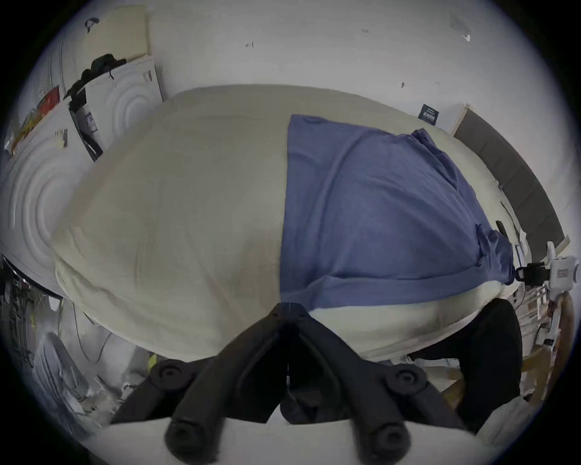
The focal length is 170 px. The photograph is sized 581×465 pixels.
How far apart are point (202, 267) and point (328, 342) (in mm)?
173

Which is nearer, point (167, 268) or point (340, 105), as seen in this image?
point (167, 268)

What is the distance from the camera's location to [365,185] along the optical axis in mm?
283

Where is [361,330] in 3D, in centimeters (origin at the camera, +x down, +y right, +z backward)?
(11.4, 8.3, -17.0)

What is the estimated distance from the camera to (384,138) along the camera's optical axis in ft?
1.26

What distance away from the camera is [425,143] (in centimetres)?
39.6

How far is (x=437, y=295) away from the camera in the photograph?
0.625 ft

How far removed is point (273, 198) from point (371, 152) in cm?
27.5

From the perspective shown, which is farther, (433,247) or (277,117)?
(277,117)

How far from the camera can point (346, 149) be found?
339 millimetres

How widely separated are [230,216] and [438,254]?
346 millimetres

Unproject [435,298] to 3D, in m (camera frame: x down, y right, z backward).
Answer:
(0.100, 0.222, -0.189)

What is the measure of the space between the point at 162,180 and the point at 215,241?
0.627ft

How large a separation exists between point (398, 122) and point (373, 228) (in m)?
0.69

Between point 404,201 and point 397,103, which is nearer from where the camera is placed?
point 404,201

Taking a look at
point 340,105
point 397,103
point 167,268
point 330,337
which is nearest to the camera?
point 330,337

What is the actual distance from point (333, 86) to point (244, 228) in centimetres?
111.1

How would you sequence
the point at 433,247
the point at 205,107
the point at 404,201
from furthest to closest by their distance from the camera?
the point at 205,107, the point at 404,201, the point at 433,247

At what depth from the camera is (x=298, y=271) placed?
197 mm

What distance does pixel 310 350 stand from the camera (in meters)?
0.07

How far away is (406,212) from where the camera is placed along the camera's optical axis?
0.26 metres

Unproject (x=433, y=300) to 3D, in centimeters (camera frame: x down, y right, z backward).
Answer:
(10.2, 21.6, -18.8)

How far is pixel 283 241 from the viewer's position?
21.7 cm
